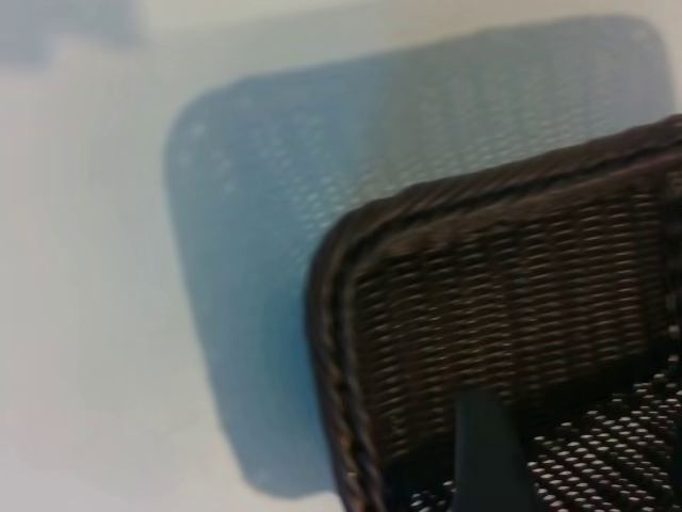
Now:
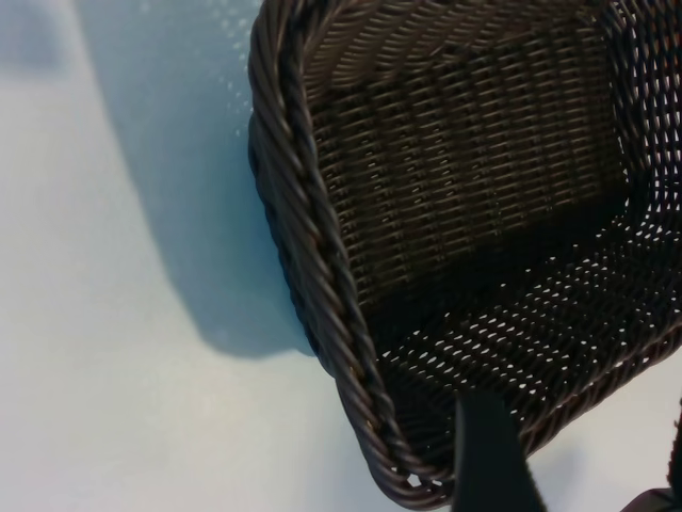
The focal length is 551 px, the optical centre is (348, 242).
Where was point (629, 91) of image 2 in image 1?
[680, 254]
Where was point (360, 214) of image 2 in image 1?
[403, 370]
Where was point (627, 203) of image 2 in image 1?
[671, 358]
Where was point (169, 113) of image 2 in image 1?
[237, 280]
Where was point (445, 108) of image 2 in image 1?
[494, 271]
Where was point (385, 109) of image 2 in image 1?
[435, 274]
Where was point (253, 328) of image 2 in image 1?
[292, 469]
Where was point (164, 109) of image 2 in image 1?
[233, 277]
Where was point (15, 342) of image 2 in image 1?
[81, 484]
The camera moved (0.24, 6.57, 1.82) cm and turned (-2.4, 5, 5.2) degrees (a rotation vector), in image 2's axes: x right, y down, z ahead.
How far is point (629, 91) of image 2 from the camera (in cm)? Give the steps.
In image 1: (680, 254)
Lens distortion: small
Corrected for the turn = (680, 254) rotated by (2.4, -5, -5.2) degrees = (617, 204)
Disparity in y = 204 - 91 = 113 px
Pixels from centre = 204 - 242 = -38 px
Depth = (focal length · move down - pixels from centre · move ahead) / disparity = (551 · 6.57 - (-38) · 1.82) / 113 = (3620.07 - (-69.16)) / 113 = 3689.23 / 113 = 32.6 cm
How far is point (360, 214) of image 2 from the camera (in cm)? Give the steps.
In image 1: (403, 370)
Lens distortion: small
Corrected for the turn = (403, 370) rotated by (2.4, -5, -5.2) degrees = (365, 342)
Disparity in y = 342 - 214 = 128 px
Pixels from centre = 342 - 242 = 100 px
Depth = (focal length · move down - pixels from centre · move ahead) / disparity = (551 · 6.57 - 100 · 1.82) / 128 = (3620.07 - 182) / 128 = 3438.07 / 128 = 26.9 cm
